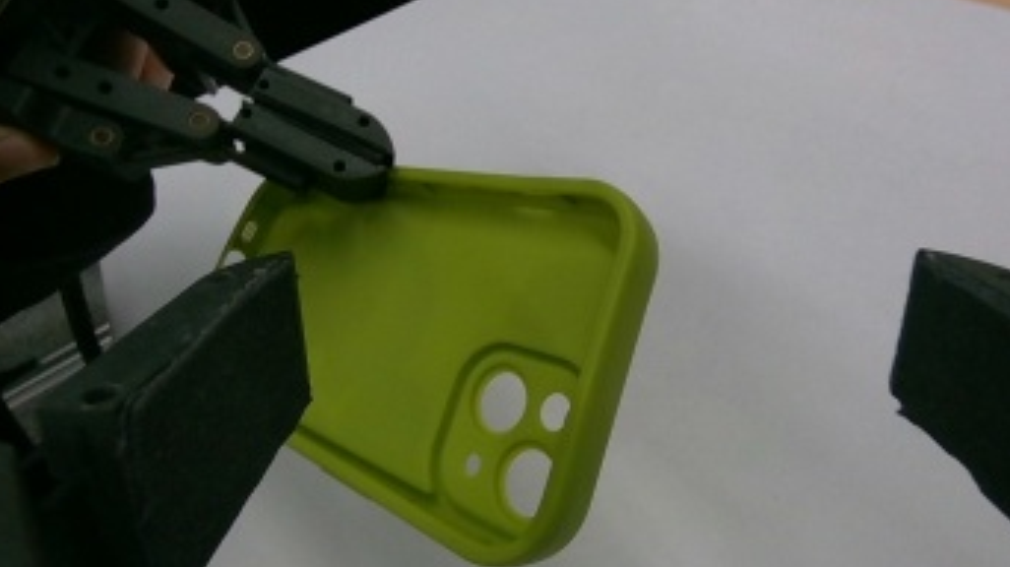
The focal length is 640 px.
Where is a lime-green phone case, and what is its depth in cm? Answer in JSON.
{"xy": [476, 279], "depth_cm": 15.0}
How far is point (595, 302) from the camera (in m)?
0.129
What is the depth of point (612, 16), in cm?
45.3
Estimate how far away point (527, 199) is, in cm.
14.5
